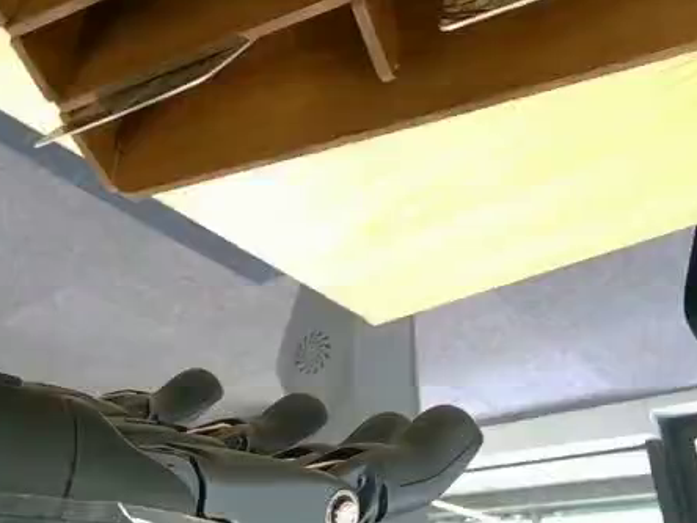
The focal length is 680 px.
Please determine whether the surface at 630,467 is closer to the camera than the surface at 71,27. Nope.
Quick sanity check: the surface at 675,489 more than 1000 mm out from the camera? Yep.
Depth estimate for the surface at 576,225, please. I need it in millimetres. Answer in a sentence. The surface at 576,225 is at a depth of 484 mm.
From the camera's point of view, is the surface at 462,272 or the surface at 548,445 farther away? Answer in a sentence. Between the surface at 548,445 and the surface at 462,272, the object deeper in the scene is the surface at 548,445.
